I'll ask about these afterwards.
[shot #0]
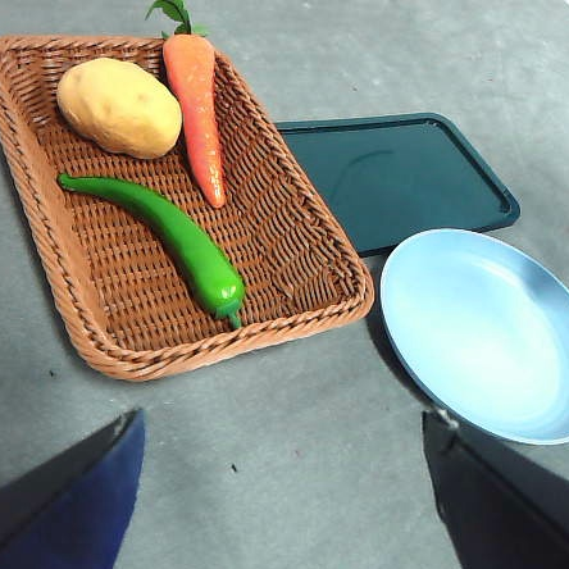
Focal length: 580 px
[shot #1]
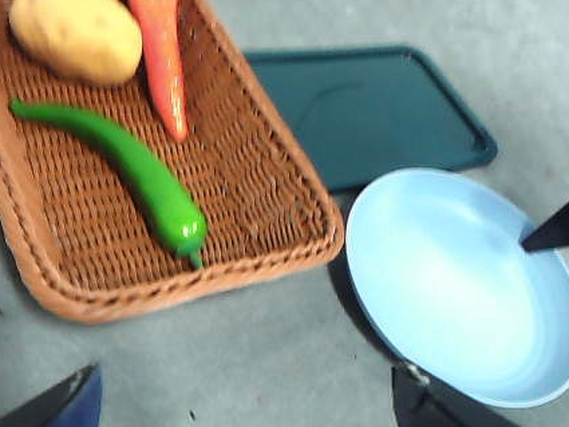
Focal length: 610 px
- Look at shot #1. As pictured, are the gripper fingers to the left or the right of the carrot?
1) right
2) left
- 1
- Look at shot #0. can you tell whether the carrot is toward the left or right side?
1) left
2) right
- 1
